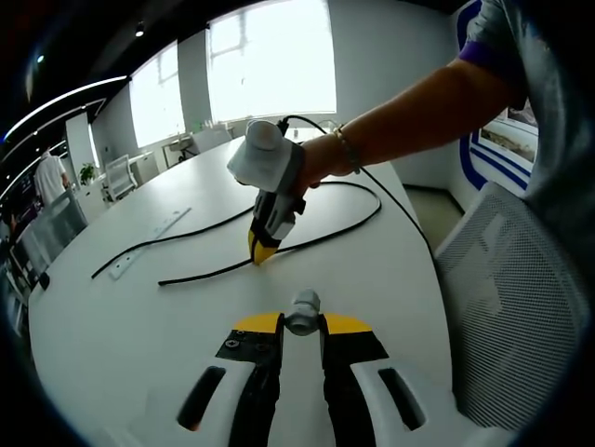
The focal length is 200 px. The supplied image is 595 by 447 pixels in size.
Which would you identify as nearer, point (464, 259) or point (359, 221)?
point (464, 259)

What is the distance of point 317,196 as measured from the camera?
1.592 feet

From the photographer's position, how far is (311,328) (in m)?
0.107

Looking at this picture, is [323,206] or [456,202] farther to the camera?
[456,202]

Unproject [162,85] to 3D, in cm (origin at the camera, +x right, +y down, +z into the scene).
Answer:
(-266.0, -268.3, 233.8)

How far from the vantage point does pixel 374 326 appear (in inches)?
7.95

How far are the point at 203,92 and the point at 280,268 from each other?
325.3 cm

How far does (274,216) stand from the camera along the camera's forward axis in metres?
0.257

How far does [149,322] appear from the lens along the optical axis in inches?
7.90

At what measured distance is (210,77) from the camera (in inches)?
83.36

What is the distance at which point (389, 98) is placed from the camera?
1668mm

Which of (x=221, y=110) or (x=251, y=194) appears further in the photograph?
(x=221, y=110)

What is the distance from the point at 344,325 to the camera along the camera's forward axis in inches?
3.59

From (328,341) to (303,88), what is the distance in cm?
257.1

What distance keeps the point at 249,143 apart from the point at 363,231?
258mm

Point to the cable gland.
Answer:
(304, 310)

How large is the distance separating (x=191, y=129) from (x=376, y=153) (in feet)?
11.516

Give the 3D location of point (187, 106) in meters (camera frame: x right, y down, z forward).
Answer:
(-1.906, -1.988, 2.468)
